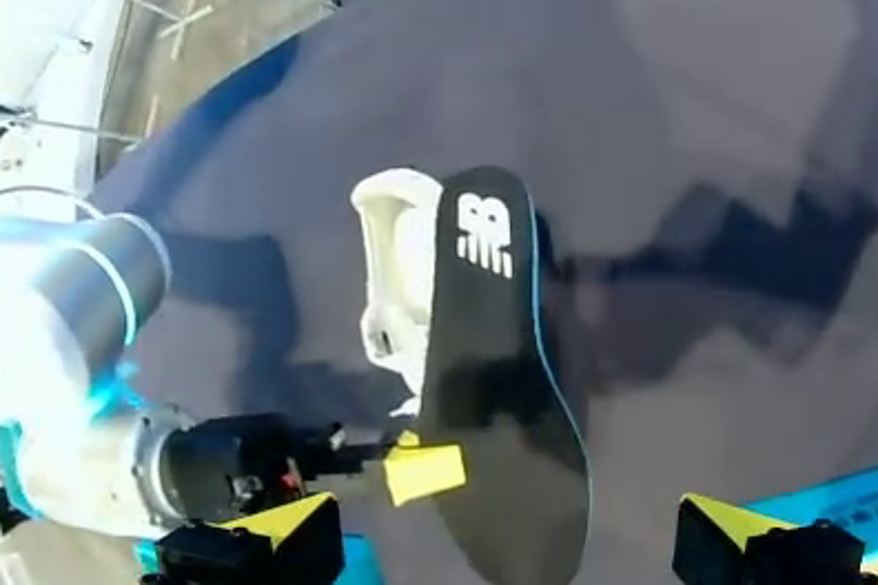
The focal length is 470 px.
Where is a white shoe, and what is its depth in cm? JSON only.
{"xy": [393, 202], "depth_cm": 36.2}
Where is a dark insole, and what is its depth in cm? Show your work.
Pixel: (493, 402)
Edges: (424, 400), (554, 372)
Apparent span = sqrt((554 - 424)^2 + (400 - 372)^2) = 133 px
Physical span ≈ 7.0 cm
Depth = focal length * physical span / apparent span = 470 * 7.0 / 133 = 24.7 cm
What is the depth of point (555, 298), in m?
0.43
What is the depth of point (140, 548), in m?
0.46
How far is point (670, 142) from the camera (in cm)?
39.3
